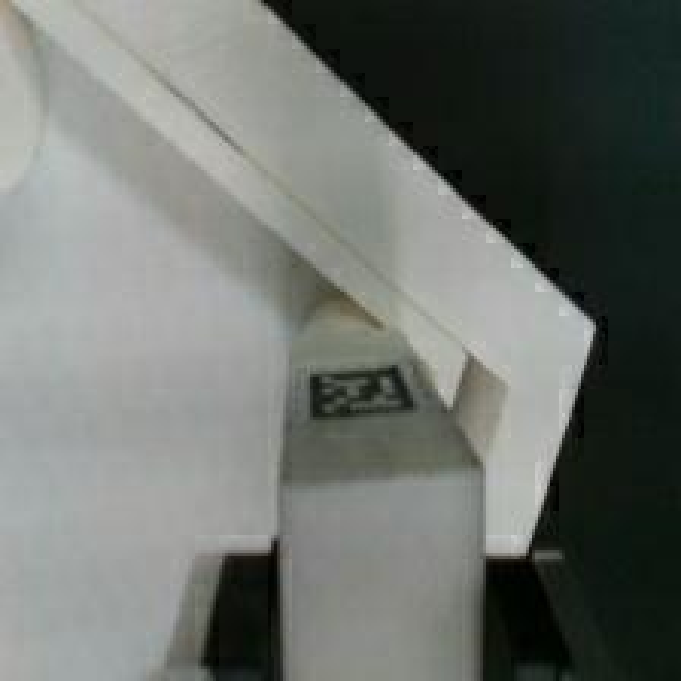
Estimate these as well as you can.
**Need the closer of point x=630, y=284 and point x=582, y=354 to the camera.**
Point x=582, y=354

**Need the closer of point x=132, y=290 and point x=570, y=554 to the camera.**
Point x=132, y=290

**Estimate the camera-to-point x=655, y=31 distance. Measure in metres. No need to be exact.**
0.16 meters

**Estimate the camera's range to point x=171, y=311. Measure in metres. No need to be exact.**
0.15 meters

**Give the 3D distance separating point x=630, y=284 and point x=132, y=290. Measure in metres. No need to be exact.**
0.17 meters

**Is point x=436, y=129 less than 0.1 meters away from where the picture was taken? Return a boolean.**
False

